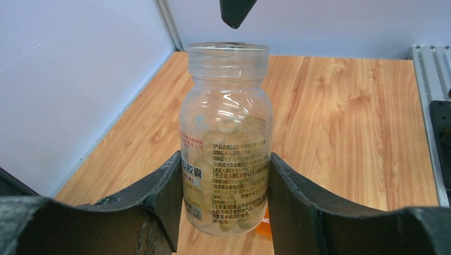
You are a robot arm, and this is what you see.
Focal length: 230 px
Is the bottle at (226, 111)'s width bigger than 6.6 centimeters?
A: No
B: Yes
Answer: A
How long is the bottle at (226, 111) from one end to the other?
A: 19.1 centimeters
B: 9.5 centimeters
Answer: B
